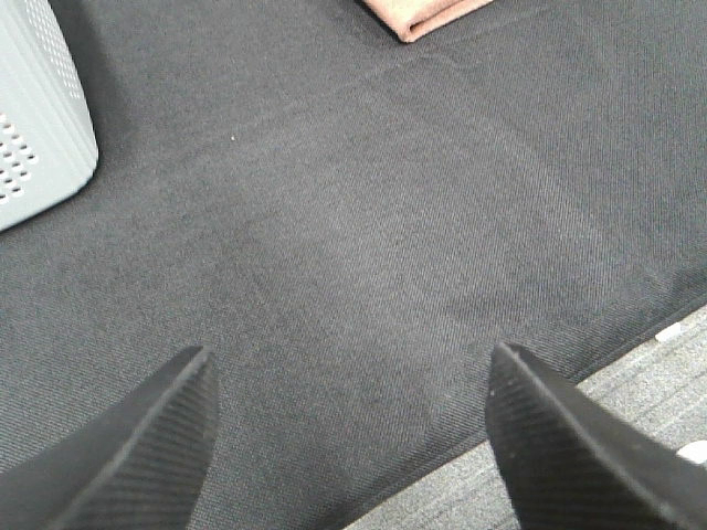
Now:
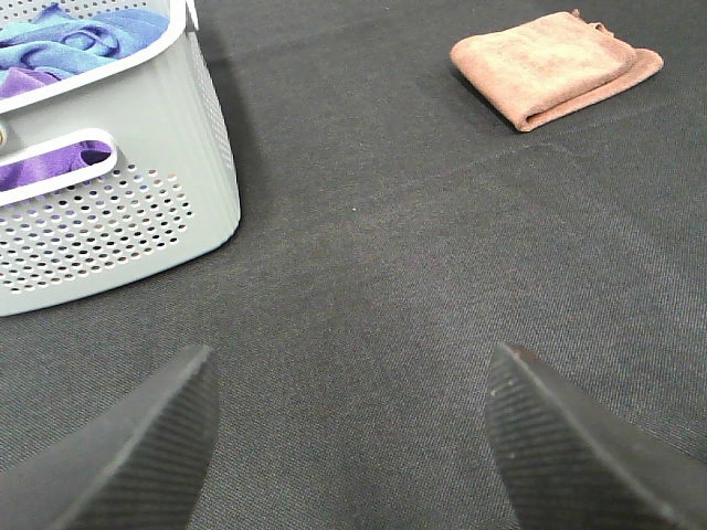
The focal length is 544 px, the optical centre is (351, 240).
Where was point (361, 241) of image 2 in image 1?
[244, 174]
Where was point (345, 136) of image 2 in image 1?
[214, 51]
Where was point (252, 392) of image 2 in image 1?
[137, 354]
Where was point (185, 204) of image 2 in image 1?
[23, 148]
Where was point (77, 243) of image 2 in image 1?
out of view
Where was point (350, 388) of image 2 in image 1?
[246, 335]
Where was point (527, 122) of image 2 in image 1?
[411, 31]
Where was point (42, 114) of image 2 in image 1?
out of view
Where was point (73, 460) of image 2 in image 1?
on the gripper
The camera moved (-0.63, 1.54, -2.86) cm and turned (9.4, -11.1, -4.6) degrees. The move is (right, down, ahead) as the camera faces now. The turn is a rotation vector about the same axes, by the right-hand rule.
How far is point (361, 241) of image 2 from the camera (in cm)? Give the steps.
Match in image 1: (244, 174)
Lens distortion: small
Corrected for the turn = (244, 174) rotated by (-9.4, 11.1, 4.6) degrees = (353, 260)
Parallax in y = 260 - 241 = 19 px
Pixels from centre = 260 - 240 = 20 px
Depth = (focal length * move down - pixels from centre * move ahead) / parallax = (544 * 1.54 - 20 * (-2.86)) / 19 = (837.76 - (-57.2)) / 19 = 894.96 / 19 = 47.1 cm
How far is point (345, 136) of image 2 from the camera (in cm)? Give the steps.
Match in image 1: (214, 51)
Lens distortion: small
Corrected for the turn = (214, 51) rotated by (-9.4, 11.1, 4.6) degrees = (337, 145)
Parallax in y = 145 - 136 = 9 px, too small to triangulate
Estimated depth: about 55.5 cm
